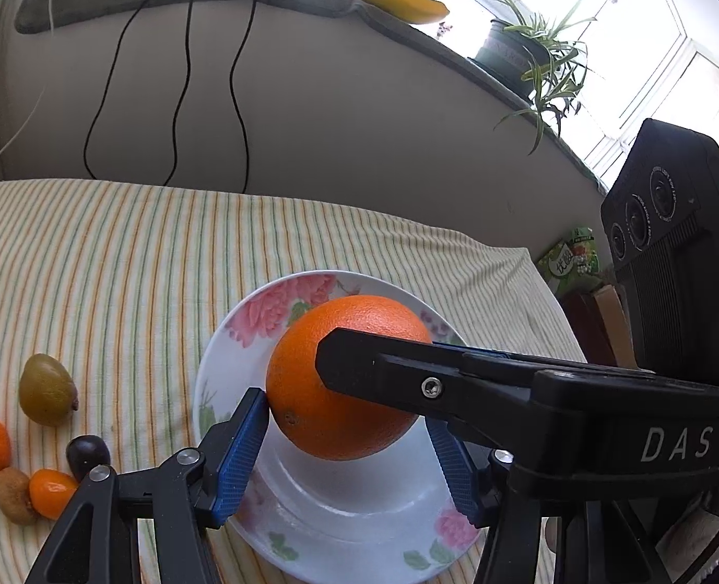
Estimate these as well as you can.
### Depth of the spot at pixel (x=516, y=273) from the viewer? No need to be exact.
40 centimetres

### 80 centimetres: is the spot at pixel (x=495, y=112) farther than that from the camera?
no

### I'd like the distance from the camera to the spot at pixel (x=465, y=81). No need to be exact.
37 centimetres

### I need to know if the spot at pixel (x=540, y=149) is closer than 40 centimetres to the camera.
no

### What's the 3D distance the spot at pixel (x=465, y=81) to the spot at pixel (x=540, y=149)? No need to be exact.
23 centimetres

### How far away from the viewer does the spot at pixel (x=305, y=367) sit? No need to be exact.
10 centimetres

